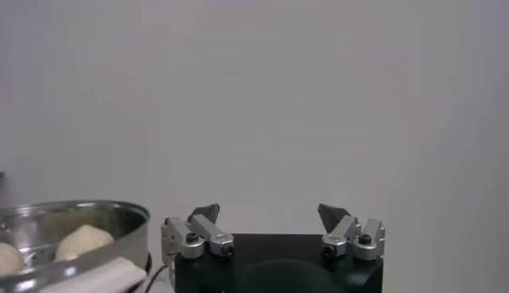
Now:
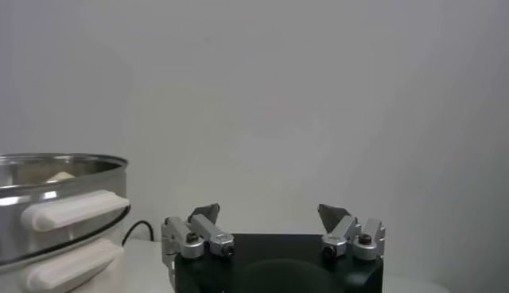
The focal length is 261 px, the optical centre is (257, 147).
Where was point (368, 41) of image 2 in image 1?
[408, 69]
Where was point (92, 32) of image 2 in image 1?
[119, 71]
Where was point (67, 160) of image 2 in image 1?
[91, 207]
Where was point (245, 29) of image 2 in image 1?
[269, 62]
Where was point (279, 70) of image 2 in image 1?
[307, 104]
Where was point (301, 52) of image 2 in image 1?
[331, 85]
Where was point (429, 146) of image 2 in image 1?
[492, 189]
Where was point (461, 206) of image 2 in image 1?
out of view
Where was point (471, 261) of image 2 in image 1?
out of view
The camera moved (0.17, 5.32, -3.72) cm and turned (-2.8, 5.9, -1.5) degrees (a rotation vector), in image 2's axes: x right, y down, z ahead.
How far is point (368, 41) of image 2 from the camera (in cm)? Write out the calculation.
Same point in image 1: (408, 69)
Lens distortion: small
With the camera's turn undone = (408, 69) rotated by (2.8, -5.9, 1.5) degrees = (378, 63)
Shift in y = 63 - 41 = 22 px
Pixels from centre = 63 - 147 = -84 px
Depth = (focal length × move down - pixels from centre × move ahead) / shift = (261 × 5.32 - (-84) × (-3.72)) / 22 = (1388.52 - 312.48) / 22 = 1076.04 / 22 = 48.9 cm
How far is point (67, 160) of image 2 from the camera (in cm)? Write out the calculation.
Same point in image 1: (91, 207)
Lens distortion: small
With the camera's turn undone = (91, 207) rotated by (2.8, -5.9, 1.5) degrees = (51, 193)
Shift in y = 193 - 160 = 33 px
Pixels from centre = 193 - 147 = 46 px
Depth = (focal length × move down - pixels from centre × move ahead) / shift = (261 × 5.32 - 46 × (-3.72)) / 33 = (1388.52 - (-171.12)) / 33 = 1559.64 / 33 = 47.3 cm
